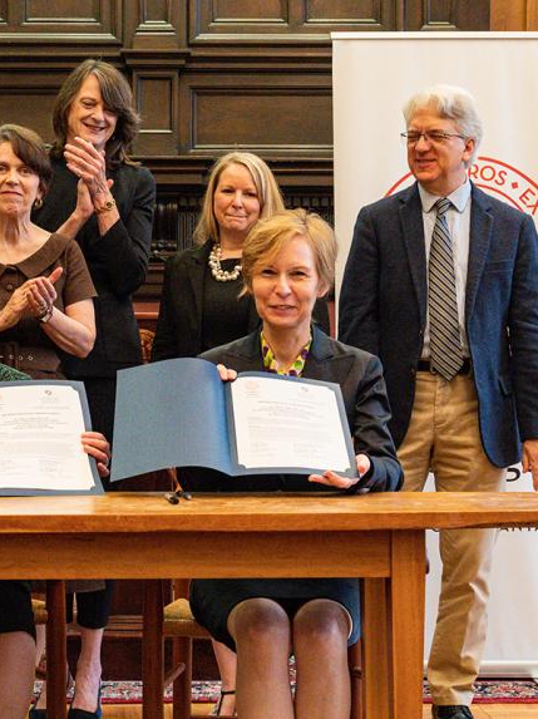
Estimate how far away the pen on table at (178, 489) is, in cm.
224.2
